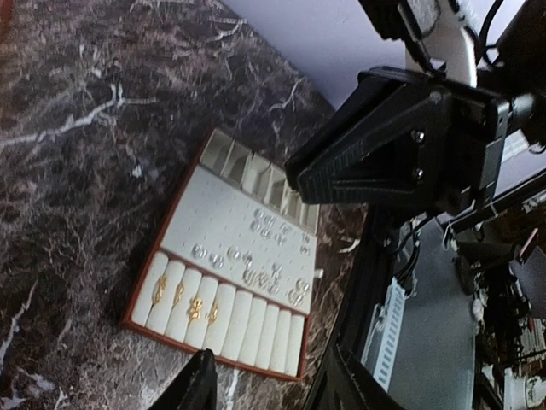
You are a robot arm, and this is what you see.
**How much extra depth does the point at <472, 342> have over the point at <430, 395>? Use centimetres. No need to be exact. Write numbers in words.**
Nineteen centimetres

